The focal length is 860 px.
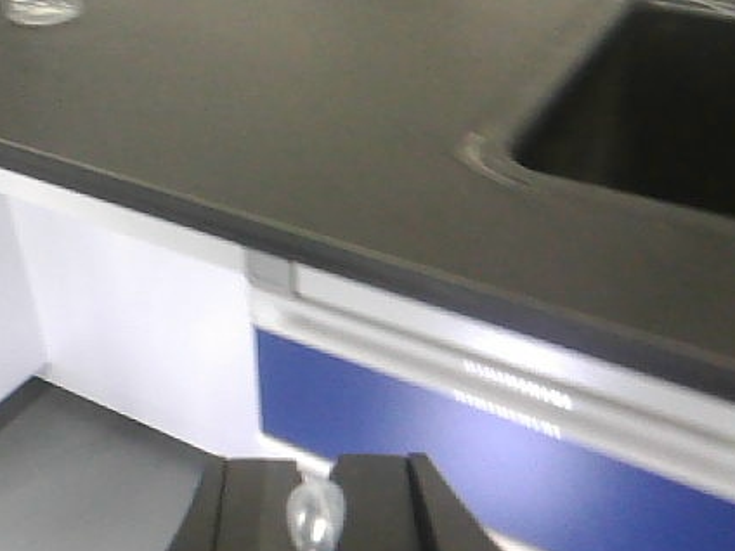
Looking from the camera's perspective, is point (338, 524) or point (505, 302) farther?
point (505, 302)

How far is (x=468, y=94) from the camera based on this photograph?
0.668m

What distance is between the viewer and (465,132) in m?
0.617

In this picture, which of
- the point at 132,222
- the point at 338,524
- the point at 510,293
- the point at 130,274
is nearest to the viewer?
the point at 338,524

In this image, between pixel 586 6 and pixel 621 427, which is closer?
pixel 621 427

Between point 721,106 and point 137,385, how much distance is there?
3.046ft

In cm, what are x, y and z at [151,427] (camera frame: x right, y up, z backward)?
(-36.1, -25.4, -141.3)

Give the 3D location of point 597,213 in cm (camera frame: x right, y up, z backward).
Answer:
(13.9, 3.7, -53.1)

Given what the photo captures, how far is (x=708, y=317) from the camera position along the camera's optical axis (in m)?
0.456

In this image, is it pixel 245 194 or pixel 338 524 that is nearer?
pixel 338 524

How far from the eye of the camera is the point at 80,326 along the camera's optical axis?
134.4 centimetres

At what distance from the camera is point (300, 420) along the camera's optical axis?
62.6 cm

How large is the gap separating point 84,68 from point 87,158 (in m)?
0.178

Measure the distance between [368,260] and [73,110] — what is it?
11.57 inches

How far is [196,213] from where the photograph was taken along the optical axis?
54.4 centimetres

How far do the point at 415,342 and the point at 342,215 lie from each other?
0.295 feet

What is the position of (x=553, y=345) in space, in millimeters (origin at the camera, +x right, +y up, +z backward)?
(100, -38, -467)

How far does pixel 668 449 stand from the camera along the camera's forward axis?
1.562 ft

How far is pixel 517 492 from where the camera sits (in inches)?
22.13

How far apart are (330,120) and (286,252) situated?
0.479 ft

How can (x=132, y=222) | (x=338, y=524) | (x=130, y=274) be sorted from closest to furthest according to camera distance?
1. (x=338, y=524)
2. (x=132, y=222)
3. (x=130, y=274)

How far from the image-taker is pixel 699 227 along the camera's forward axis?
0.520 m

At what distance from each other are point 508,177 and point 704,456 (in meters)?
0.207
